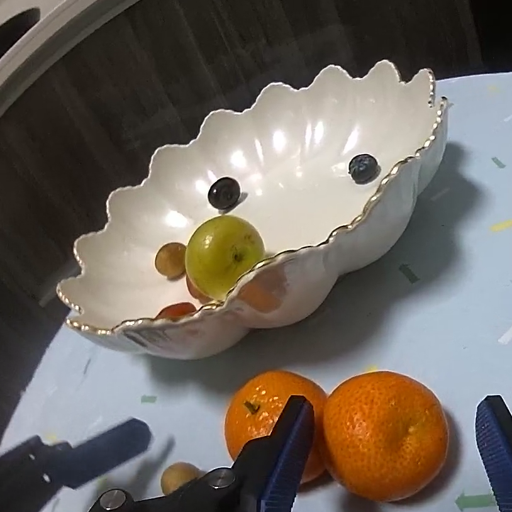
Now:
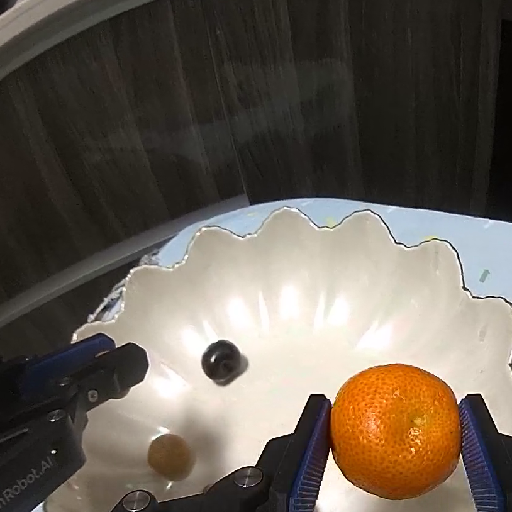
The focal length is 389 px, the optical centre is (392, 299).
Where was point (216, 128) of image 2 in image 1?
[230, 75]
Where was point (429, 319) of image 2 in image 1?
[380, 112]
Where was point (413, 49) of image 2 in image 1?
out of view
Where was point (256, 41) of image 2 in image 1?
[248, 1]
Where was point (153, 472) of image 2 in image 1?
[156, 276]
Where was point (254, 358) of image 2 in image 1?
[251, 189]
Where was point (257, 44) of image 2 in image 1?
[250, 3]
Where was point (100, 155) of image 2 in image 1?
[135, 114]
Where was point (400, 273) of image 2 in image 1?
[357, 92]
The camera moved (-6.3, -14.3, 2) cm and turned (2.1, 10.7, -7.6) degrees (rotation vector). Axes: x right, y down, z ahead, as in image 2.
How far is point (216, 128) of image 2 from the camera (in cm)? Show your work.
Match in image 1: (230, 75)
Lens distortion: too large to triangulate
Estimated depth ≈ 43.0 cm
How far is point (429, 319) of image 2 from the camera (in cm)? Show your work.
Match in image 1: (380, 112)
Lens distortion: too large to triangulate
Estimated depth ≈ 24.2 cm
